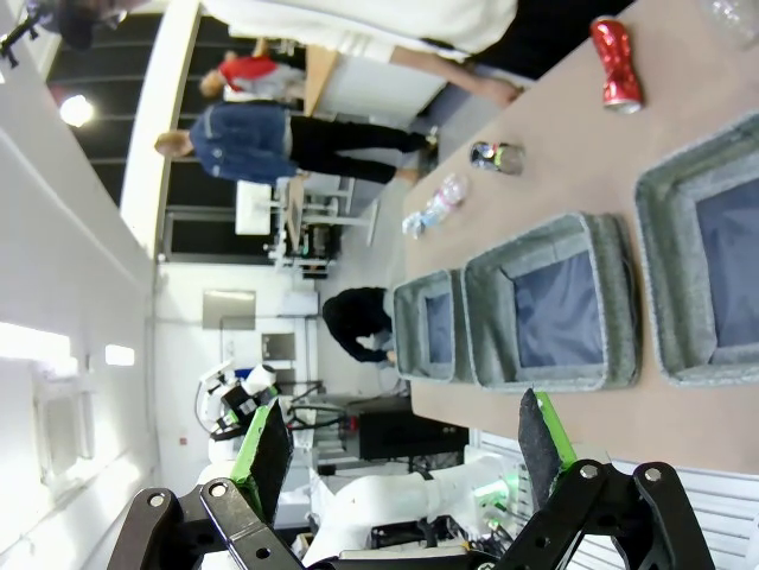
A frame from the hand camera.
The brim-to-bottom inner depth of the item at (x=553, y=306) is 3 in.
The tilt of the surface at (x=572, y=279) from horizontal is 1 deg.
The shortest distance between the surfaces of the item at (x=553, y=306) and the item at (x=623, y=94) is 5 in.
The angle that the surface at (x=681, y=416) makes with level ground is 0 deg.
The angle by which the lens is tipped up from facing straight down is 71 deg.
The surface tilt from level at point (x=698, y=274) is 13 deg.
